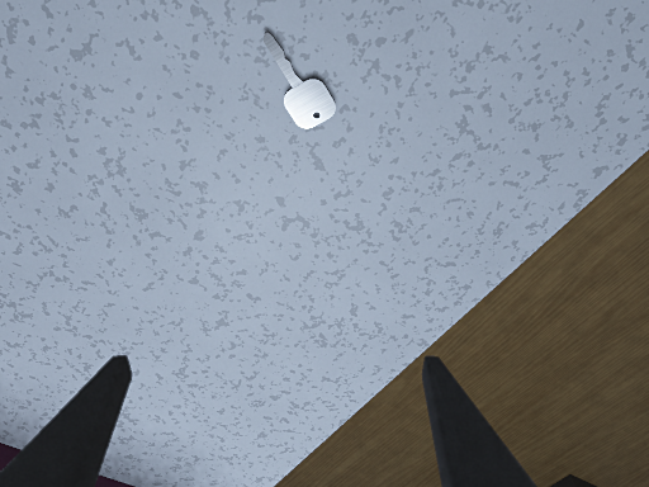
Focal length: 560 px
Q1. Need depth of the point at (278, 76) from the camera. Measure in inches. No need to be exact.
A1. 12 inches

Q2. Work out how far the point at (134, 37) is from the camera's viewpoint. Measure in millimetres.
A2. 296 millimetres

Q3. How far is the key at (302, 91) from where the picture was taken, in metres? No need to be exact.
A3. 0.31 metres

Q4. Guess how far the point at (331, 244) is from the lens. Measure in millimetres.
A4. 376 millimetres

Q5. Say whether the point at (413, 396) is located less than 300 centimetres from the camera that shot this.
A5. yes

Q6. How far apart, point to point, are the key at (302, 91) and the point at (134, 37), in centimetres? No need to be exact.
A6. 9 centimetres

